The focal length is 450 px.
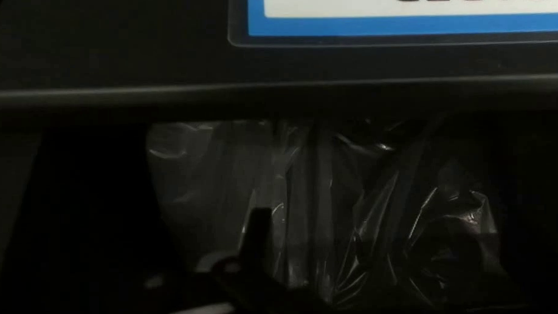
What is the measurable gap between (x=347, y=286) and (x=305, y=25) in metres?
0.385

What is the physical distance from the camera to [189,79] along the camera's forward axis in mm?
163

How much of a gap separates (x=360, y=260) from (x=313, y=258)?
0.054m

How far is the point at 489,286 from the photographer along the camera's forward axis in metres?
0.499

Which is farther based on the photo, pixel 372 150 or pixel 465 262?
pixel 372 150

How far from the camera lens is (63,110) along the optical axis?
0.166 metres

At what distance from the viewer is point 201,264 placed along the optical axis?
337mm

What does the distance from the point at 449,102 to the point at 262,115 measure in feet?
0.237

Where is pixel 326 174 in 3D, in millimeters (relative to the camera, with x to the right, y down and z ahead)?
(61, 23, 566)

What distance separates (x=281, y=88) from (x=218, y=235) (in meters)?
0.189

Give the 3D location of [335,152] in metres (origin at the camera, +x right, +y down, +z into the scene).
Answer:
(0.074, -0.006, 0.582)

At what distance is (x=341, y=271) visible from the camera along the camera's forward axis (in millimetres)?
507

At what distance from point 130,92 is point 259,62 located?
0.047 meters

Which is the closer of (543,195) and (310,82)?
(310,82)

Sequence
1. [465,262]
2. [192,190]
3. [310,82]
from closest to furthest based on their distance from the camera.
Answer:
1. [310,82]
2. [192,190]
3. [465,262]

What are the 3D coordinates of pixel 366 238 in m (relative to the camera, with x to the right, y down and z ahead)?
(0.103, 0.097, 0.521)

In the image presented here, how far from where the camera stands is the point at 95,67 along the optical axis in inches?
6.53

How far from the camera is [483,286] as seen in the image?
49.8 cm

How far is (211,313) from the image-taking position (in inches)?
4.39

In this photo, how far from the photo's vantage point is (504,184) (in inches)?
20.53

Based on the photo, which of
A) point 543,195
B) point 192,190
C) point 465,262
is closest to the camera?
point 192,190

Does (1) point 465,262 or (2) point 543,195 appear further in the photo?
(1) point 465,262
